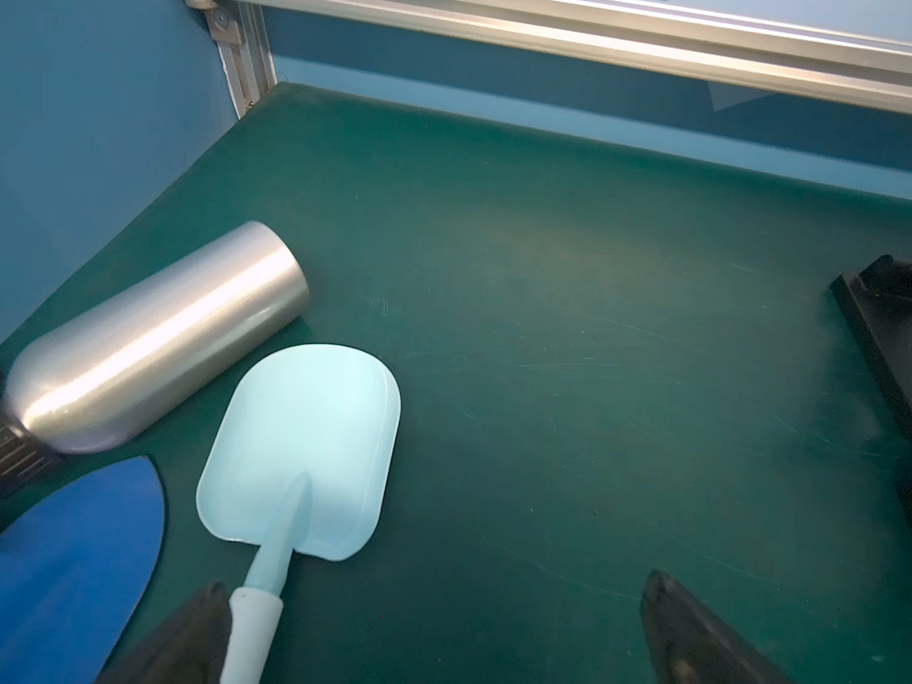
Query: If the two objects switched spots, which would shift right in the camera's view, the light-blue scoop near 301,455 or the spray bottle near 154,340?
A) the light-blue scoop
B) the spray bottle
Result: B)
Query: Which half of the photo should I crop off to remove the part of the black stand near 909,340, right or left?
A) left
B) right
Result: B)
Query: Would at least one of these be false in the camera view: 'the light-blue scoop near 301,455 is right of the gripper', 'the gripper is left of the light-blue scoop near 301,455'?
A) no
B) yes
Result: B)
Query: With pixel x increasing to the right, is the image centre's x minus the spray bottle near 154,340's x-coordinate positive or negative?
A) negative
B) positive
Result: B)
